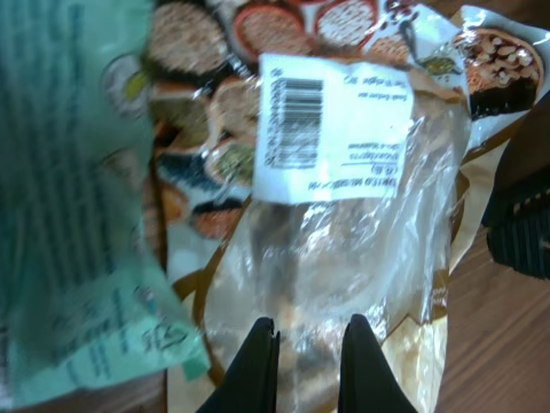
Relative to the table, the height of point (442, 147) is 2.9 cm.
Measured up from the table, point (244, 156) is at 3.2 cm.
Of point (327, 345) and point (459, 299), point (459, 299) is lower.
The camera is 12.2 cm above the table.
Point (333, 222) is 2.8 cm above the table.
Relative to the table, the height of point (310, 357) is 2.2 cm.
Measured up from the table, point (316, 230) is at 2.8 cm.
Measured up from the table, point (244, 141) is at 3.3 cm.
